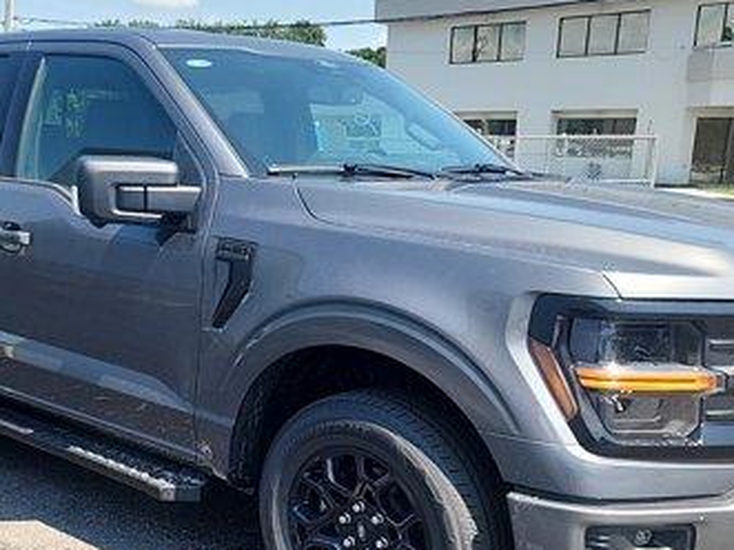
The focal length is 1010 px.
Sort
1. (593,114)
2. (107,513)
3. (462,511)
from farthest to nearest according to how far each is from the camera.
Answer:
1. (593,114)
2. (107,513)
3. (462,511)

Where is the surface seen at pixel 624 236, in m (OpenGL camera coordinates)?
(0.68, 0.10, -2.82)

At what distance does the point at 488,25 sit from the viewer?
41.9 m

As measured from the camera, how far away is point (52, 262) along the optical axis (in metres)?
3.88

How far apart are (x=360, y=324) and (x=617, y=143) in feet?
96.3

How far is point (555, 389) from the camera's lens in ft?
8.95

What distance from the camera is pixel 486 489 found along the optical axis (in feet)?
9.71

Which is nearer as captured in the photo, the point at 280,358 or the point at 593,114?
the point at 280,358

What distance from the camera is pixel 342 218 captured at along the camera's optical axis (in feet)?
10.4

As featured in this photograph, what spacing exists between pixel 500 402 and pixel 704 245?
67cm

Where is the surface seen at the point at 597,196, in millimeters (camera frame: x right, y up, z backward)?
(759, 255, -3531)

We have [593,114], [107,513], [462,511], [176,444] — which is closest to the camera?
[462,511]

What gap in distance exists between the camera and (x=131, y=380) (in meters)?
3.68

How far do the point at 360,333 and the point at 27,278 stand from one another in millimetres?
1659

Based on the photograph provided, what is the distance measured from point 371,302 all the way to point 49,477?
2.41 meters

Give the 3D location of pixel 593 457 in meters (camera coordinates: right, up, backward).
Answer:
(0.58, -0.48, -2.69)

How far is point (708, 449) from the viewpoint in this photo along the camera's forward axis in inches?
109

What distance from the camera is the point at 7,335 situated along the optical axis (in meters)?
4.13

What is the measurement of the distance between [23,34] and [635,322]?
305cm

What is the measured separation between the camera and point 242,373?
3.32 metres

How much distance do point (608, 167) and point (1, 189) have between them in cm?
2904

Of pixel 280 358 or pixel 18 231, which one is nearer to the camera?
pixel 280 358

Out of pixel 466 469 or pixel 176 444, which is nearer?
pixel 466 469
